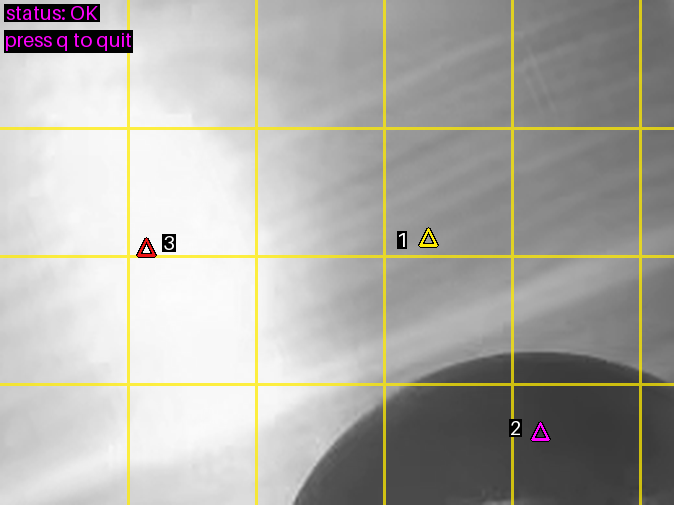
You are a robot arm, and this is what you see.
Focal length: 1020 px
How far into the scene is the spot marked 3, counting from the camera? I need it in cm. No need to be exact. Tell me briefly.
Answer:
Its depth is about 29 cm.
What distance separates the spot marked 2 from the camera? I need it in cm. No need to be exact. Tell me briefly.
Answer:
Somewhere near 7 cm.
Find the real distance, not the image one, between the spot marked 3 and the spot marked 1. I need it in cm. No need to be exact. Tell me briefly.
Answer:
About 8 cm.
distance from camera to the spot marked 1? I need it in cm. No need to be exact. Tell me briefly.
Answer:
Roughly 29 cm.
